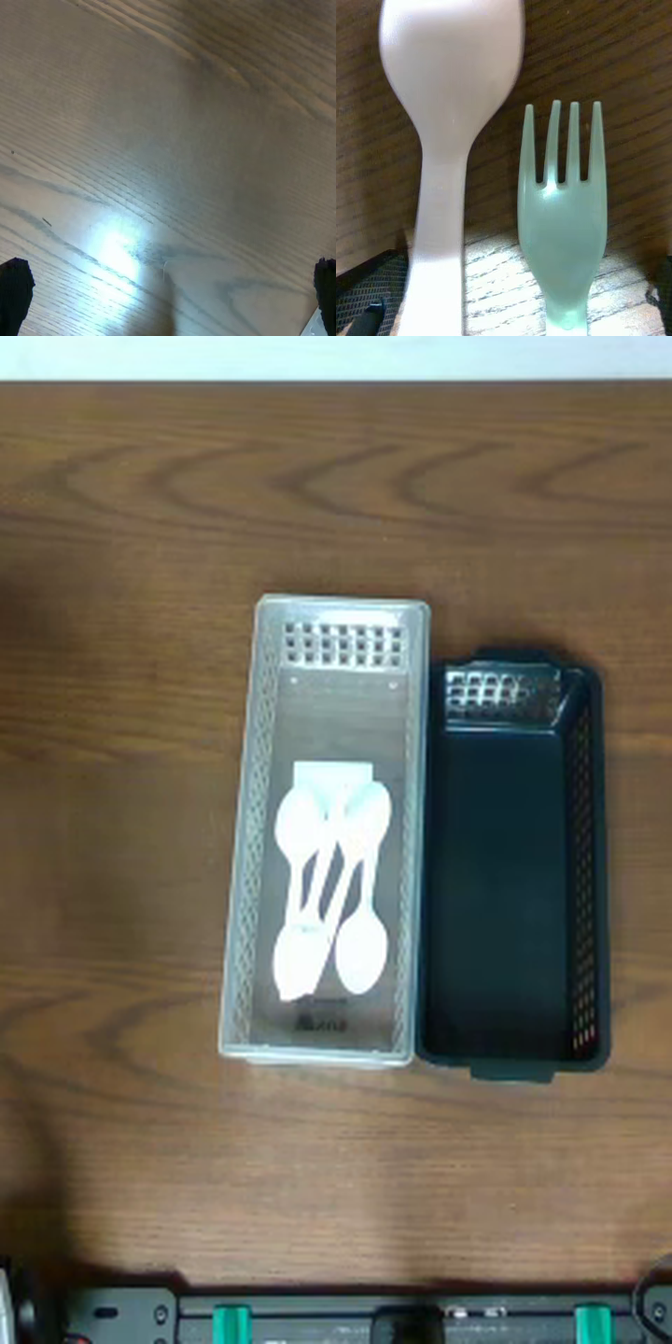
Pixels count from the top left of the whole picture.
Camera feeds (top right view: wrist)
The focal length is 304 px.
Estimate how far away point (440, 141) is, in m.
0.086
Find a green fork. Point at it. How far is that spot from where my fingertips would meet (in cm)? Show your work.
Where the fingertips would meet: pixel (528, 277), depth ≈ 9.5 cm
Green fork: pixel (560, 215), depth ≈ 8.6 cm
Ahead = object depth − fingertip depth = 8.6 − 9.5 = -0.9 cm
Right of the fingertips ≈ 0.9 cm
Down from the fingertips ≈ -2.1 cm
Distance = √(ahead² + right² + down²) = √((-0.9)² + 0.9² + (-2.1)²) = 2.5 cm
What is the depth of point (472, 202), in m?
0.091
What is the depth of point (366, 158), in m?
0.089
